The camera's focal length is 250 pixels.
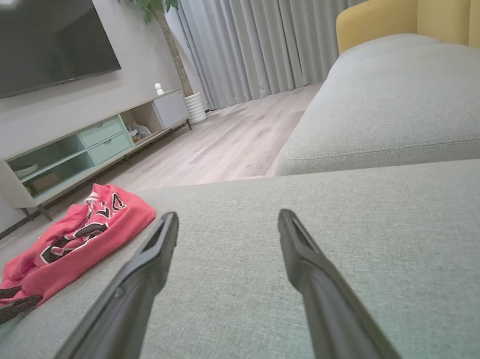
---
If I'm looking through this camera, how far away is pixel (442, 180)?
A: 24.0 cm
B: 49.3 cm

A

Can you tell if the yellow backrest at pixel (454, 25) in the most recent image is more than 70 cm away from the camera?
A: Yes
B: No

A

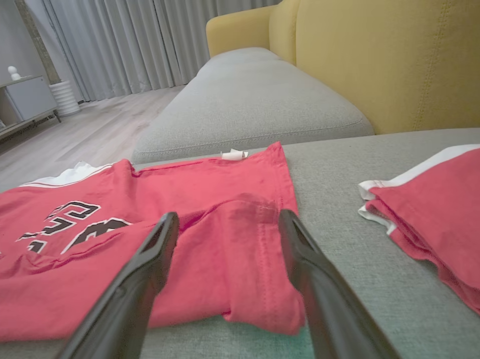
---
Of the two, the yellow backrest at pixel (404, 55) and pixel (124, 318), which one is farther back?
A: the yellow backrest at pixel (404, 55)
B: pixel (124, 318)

A

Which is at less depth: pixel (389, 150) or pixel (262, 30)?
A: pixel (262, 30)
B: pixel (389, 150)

B

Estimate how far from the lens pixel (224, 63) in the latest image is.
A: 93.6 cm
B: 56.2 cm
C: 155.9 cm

C

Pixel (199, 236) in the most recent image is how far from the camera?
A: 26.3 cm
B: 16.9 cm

B

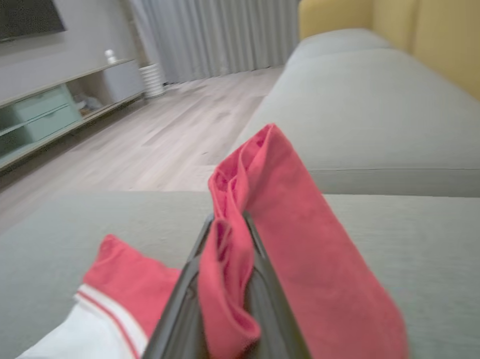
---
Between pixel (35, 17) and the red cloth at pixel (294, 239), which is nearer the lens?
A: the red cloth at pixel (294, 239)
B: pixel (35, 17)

A

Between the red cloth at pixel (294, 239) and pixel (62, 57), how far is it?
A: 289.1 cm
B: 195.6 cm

A

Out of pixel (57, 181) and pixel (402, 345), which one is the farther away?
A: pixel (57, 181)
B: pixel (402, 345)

A

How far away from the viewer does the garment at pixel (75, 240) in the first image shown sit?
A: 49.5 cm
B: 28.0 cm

B

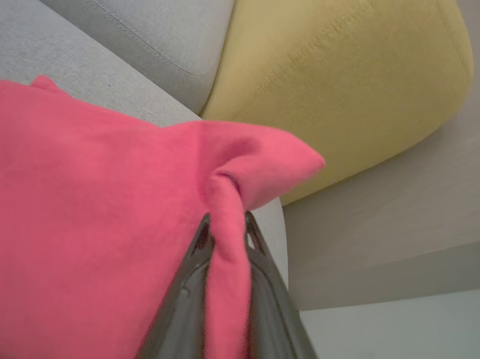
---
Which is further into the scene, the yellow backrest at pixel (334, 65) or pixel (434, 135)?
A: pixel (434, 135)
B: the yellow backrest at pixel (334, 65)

A

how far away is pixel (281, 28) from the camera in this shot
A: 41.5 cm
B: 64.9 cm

A

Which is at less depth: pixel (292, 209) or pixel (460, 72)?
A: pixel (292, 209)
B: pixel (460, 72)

B

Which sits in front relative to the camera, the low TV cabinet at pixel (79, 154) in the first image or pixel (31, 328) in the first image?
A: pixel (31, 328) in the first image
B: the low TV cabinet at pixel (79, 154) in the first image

A

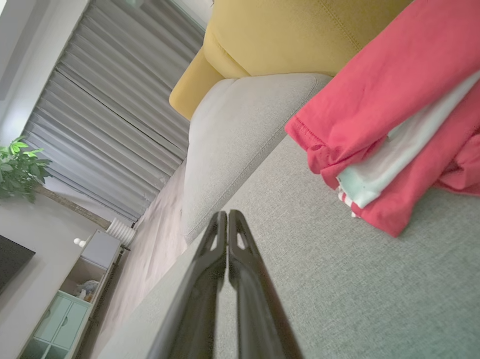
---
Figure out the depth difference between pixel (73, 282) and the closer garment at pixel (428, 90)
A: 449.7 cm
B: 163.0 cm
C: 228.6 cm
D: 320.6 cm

C

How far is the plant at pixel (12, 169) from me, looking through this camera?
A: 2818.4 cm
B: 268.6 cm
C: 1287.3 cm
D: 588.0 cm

B

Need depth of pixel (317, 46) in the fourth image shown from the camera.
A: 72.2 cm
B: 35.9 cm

B

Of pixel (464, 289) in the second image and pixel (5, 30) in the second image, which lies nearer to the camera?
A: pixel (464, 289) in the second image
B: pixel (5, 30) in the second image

A

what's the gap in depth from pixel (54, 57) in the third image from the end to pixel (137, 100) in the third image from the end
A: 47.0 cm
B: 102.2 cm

B

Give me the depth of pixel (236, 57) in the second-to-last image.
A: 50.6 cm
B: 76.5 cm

A

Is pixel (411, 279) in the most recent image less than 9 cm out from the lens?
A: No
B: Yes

A

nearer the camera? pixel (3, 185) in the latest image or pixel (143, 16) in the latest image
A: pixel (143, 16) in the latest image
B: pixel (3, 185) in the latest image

B

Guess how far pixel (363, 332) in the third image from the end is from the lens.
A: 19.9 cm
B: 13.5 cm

B

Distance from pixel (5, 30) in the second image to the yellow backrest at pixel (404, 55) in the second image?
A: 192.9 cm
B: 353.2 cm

B

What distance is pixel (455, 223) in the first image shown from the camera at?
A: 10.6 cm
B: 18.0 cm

B

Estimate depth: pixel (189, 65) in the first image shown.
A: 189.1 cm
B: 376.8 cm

B

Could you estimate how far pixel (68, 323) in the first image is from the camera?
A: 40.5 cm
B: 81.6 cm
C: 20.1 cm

C

